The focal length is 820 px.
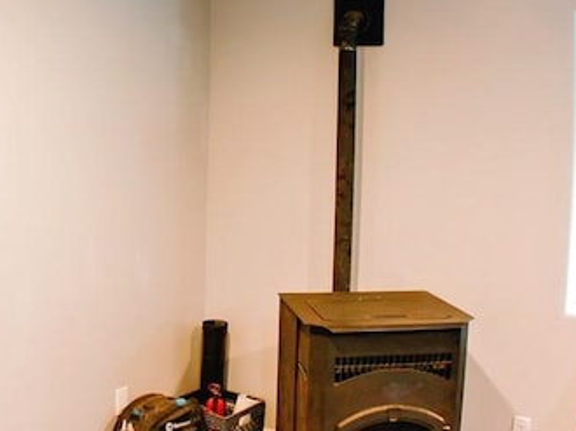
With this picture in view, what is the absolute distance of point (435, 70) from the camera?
3.25 meters

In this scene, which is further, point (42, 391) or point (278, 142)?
point (278, 142)

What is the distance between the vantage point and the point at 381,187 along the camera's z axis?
3.34m

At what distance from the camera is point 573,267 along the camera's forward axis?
3.21 meters

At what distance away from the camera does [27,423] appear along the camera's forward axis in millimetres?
2877

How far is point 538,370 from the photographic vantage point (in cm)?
322

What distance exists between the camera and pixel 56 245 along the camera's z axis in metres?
2.92

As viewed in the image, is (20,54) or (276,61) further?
(276,61)

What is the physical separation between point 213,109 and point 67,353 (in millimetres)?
1245

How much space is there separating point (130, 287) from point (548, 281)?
1612 millimetres

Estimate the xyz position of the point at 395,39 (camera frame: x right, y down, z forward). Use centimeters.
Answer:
(42, -70, 328)

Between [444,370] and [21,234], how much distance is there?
1.50 meters

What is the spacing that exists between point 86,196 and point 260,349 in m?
1.10

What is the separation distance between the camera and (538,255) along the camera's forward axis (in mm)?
3189

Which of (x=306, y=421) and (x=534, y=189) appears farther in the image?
(x=534, y=189)

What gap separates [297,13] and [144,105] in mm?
752

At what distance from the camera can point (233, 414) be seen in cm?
337

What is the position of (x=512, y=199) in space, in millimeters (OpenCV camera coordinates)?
(842, -60, 3197)

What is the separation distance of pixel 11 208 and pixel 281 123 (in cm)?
123

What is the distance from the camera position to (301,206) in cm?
347

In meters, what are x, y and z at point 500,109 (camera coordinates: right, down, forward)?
(0.80, -0.40, 3.19)
